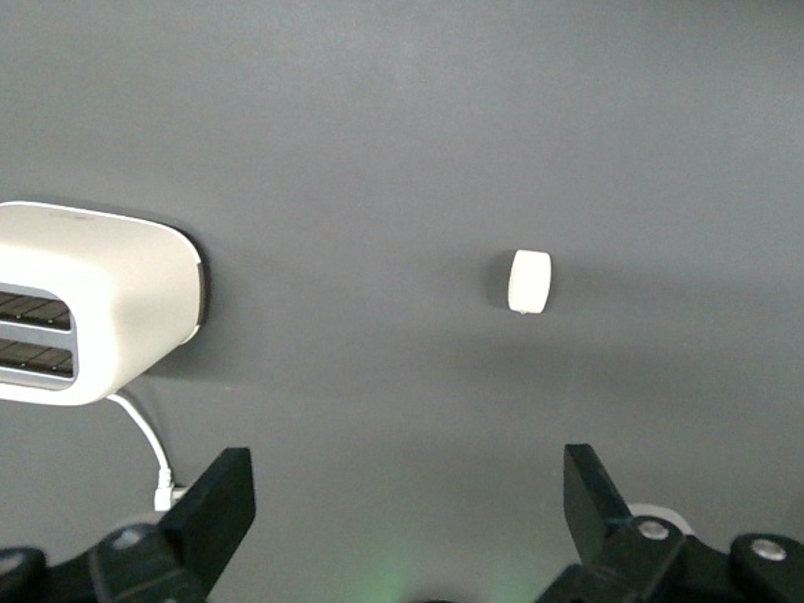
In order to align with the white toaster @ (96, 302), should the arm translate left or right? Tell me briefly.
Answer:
Left, that's it.
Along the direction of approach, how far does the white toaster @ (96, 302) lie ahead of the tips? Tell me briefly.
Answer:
24.5 cm forward.
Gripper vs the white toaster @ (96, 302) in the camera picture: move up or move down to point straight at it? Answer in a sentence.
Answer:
Head up to aim at the white toaster @ (96, 302).
